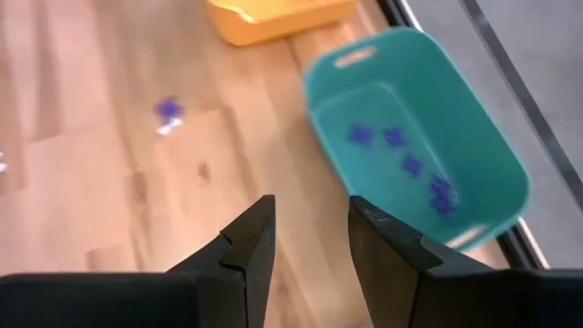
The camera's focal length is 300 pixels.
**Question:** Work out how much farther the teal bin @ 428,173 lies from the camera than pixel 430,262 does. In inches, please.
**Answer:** ~10.5in

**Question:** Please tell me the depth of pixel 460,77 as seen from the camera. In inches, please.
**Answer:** ~11.0in

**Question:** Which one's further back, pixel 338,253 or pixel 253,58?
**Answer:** pixel 253,58

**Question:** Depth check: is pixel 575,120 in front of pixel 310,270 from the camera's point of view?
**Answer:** no

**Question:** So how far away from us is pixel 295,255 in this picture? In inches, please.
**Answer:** ~11.6in

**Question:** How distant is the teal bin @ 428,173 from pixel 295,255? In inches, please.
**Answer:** ~6.8in

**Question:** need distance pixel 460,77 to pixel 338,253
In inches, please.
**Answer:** ~8.2in

